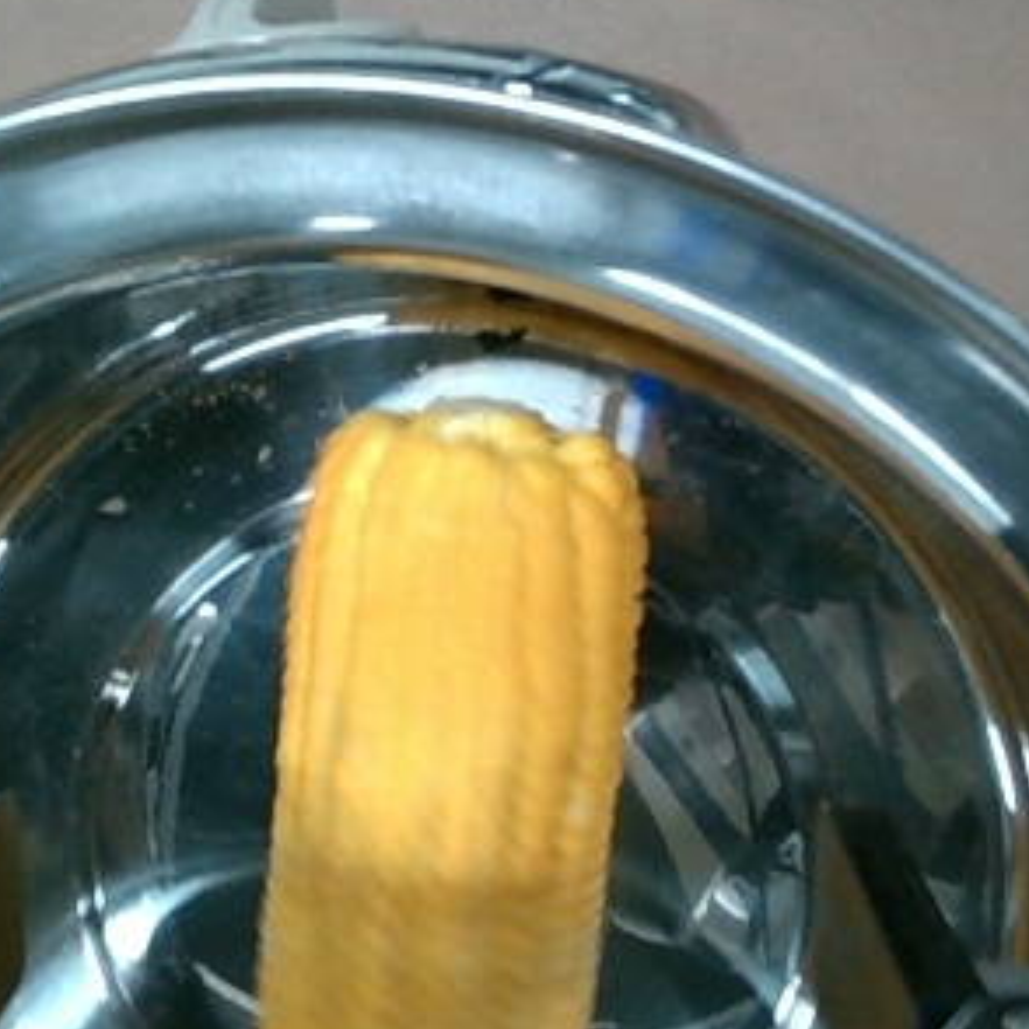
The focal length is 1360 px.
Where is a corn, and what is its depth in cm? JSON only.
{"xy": [442, 796], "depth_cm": 15.8}
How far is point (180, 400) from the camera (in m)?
0.197
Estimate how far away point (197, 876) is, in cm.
22.3
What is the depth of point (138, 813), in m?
0.222
